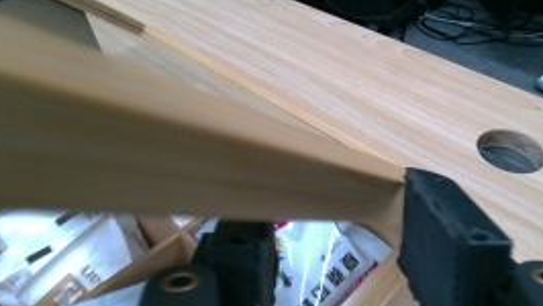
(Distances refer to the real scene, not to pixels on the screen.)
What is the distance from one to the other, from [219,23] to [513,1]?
4.637 feet

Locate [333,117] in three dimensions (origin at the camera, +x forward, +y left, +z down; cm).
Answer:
(35.7, -5.1, -2.9)

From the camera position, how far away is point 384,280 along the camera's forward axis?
16.2 centimetres

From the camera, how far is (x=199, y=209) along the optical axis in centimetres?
6.7

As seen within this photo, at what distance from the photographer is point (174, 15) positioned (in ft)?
1.646

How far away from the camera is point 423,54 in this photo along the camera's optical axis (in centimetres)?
42.7

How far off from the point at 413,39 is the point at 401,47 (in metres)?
1.444

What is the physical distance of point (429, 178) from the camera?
9.1cm

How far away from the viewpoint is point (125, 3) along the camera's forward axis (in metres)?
0.530

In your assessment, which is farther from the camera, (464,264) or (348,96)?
(348,96)

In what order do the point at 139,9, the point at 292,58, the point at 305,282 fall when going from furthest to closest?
the point at 139,9 → the point at 292,58 → the point at 305,282

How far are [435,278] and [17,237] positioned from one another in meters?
0.183

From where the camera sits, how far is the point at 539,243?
25.7 centimetres

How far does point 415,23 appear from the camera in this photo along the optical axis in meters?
1.864

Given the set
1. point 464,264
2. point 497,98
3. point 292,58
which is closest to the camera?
point 464,264

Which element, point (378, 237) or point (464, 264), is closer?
point (464, 264)

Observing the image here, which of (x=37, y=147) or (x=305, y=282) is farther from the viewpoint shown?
(x=305, y=282)

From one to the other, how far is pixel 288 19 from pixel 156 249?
36.9cm

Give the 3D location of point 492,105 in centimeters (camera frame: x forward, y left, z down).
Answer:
(36.2, -18.7, -4.0)

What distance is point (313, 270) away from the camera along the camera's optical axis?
0.188 m

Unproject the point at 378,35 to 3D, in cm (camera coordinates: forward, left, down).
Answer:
(45.7, -11.1, -12.1)

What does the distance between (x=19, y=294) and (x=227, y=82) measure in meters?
0.188

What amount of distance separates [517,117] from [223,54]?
27.0 centimetres
